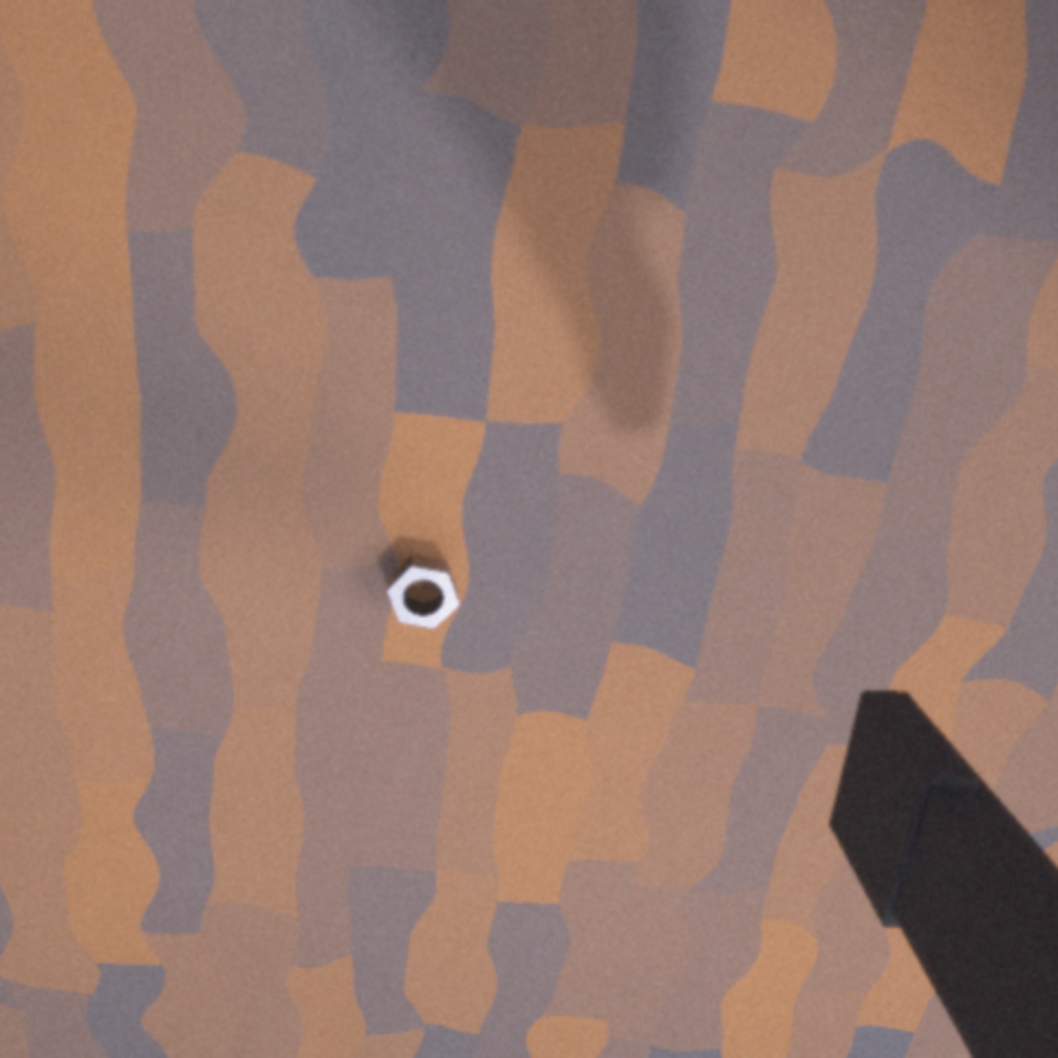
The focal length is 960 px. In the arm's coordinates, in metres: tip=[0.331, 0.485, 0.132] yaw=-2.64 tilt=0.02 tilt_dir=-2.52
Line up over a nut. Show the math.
Nut: at (424, 609)
Spot straight below the gripper: (416, 572)
Gap right in the picture ≈ 0.001 m
Gap up in the picture ≈ -0.009 m
Picture right, in the arm's axes = (cos(yaw), sin(yaw)) = (cos(-2.64), sin(-2.64)) = (-0.877, -0.481)
Picture up, in the arm's axes = (-sin(yaw), cos(yaw)) = (0.481, -0.877)
Move = gap right × picture right + gap up × picture up = 0.001 × (-0.877, -0.481) + (-0.009) × (0.481, -0.877) = (-0.005, 0.007) m
Goal = tip + move = (0.331, 0.485) + (-0.005, 0.007) = (0.326, 0.492) m
Distance to move = √((-0.005)² + 0.007²) = 0.009 m
Lined up before the move (within 0.02 m)? 0.009 < 0.02, so yes
